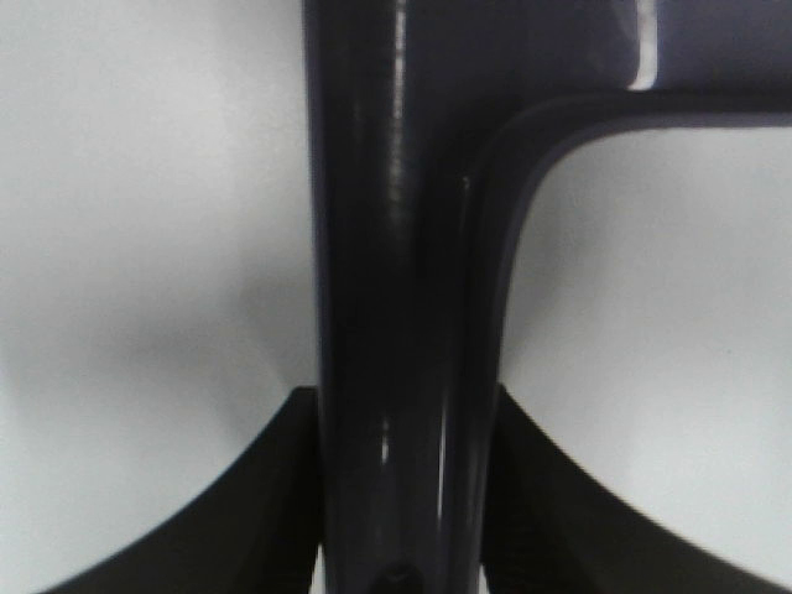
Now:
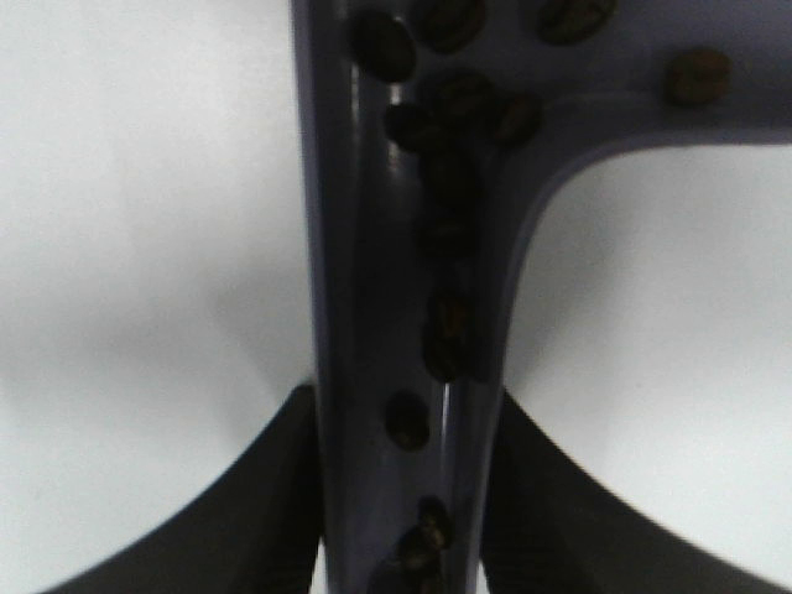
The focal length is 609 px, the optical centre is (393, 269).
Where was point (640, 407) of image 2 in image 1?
[690, 379]
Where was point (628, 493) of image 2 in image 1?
[675, 466]
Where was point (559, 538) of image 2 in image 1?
on the gripper
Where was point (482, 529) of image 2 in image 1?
on the gripper
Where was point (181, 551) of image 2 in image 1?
on the gripper
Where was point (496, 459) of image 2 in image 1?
on the gripper
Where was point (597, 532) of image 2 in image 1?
on the gripper
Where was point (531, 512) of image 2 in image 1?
on the gripper
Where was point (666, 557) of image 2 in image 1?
on the gripper
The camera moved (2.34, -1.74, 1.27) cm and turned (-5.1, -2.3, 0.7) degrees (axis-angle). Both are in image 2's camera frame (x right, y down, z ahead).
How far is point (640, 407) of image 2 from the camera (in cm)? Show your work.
Match in image 1: (690, 379)
Lens distortion: small
With the camera's turn undone = (690, 379) rotated by (5.1, 2.3, -0.7) degrees = (718, 322)
Shift in y = 322 - 407 = -85 px
Pixels from centre = 322 - 269 = 53 px
Depth = (focal length * move down - pixels from centre * move ahead) / shift = (609 * (-1.74) - 53 * 1.27) / (-85) = (-1059.66 - 67.31) / (-85) = -1126.97 / (-85) = 13.3 cm
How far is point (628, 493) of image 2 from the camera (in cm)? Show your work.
Match in image 1: (675, 466)
Lens distortion: small
With the camera's turn undone = (675, 466) rotated by (5.1, 2.3, -0.7) degrees = (700, 407)
Shift in y = 407 - 493 = -86 px
Pixels from centre = 407 - 269 = 138 px
Depth = (focal length * move down - pixels from centre * move ahead) / shift = (609 * (-1.74) - 138 * 1.27) / (-86) = (-1059.66 - 175.26) / (-86) = -1234.92 / (-86) = 14.4 cm
